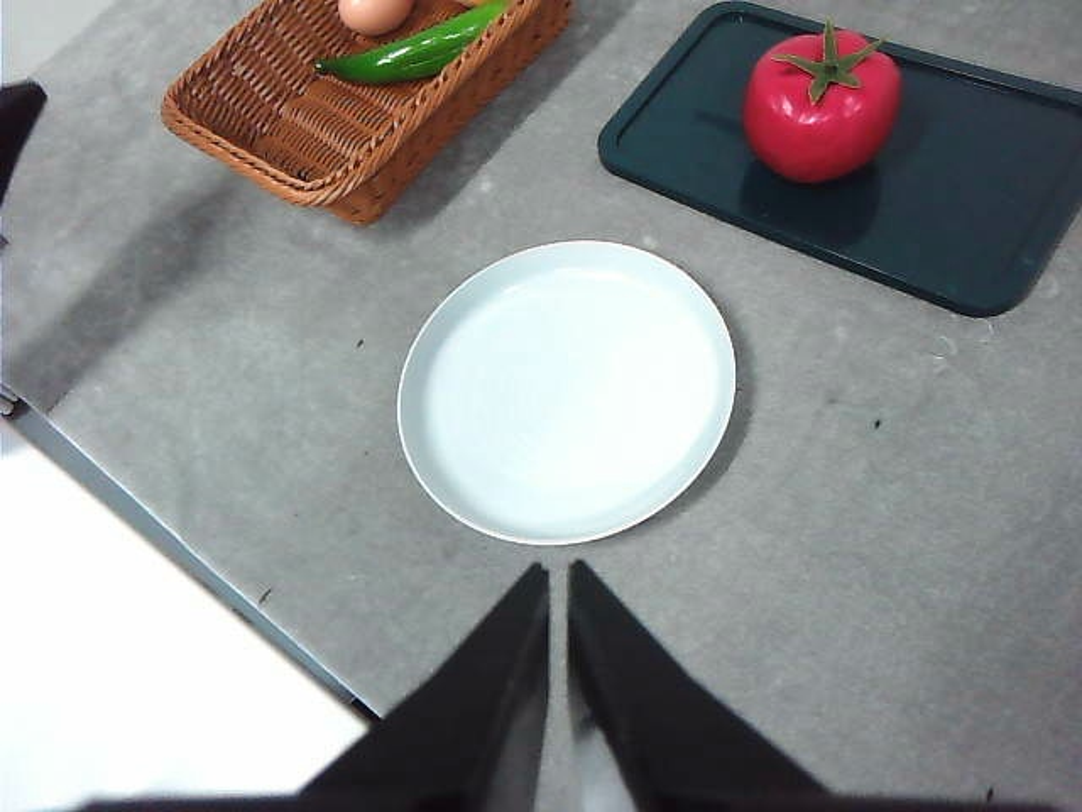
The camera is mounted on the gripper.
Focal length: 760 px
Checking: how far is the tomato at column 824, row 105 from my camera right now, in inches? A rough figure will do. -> 16 in.
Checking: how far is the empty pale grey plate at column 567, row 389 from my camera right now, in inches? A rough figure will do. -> 17 in.
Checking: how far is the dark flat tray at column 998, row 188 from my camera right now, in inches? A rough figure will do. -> 17 in.
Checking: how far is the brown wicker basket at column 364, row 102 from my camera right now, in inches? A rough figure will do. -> 22 in.
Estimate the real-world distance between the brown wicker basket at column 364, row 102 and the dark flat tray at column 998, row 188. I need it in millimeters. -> 423 mm.
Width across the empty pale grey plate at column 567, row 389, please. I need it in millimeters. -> 186 mm.
